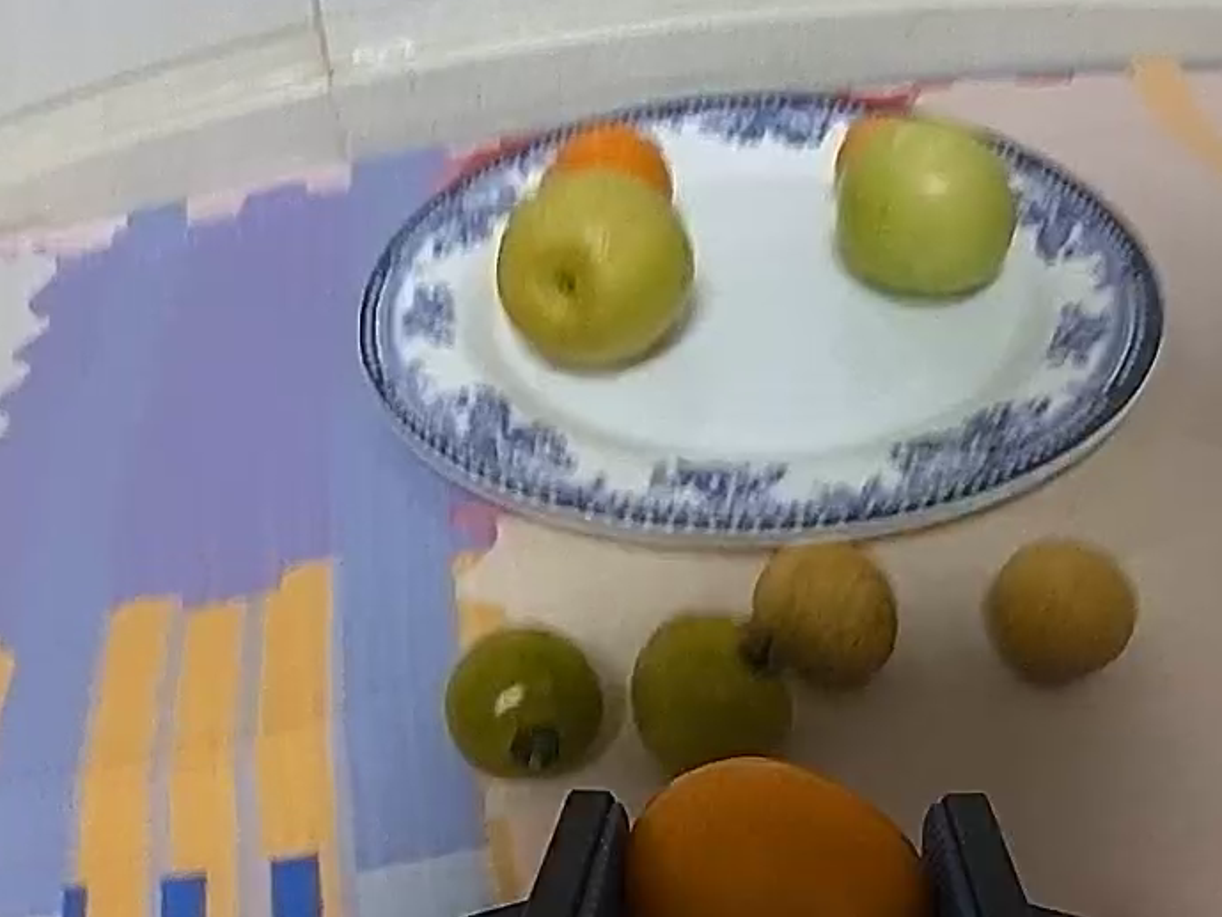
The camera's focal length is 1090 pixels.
From the camera's view, to catch the small orange located at (x=783, y=914) before it topples sideways into the yellow fruit located at (x=1057, y=602), put the support on its right or left side?
Right.
Suppose the yellow fruit located at (x=1057, y=602) gets carried past the small orange located at (x=783, y=914) to its far side. Would it go right or left across the image?
Left.
Suppose the lens is sharp at the distance of the yellow fruit located at (x=1057, y=602). Is the small orange located at (x=783, y=914) blurry from being behind the focus or in front of the focus?
In front of the focus.
If I poke the plate located at (x=802, y=410) on its left side, will it slide toward the centre of the photo?
No.
